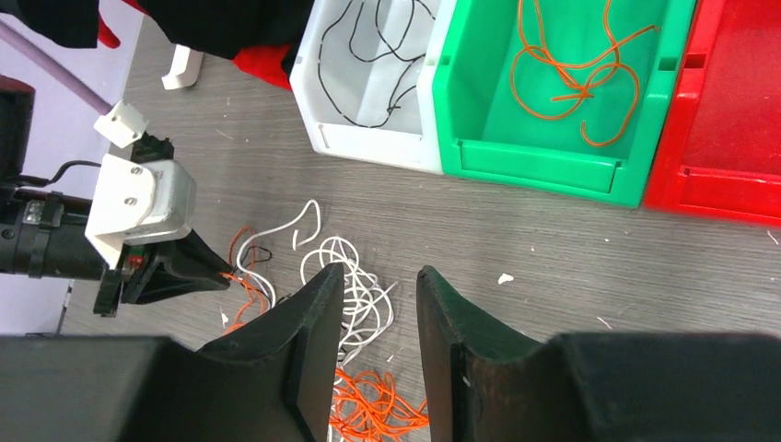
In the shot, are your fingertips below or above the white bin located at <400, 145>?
below
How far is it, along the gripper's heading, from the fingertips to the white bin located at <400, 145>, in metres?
0.146
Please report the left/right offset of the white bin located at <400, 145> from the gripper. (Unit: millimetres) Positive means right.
+14
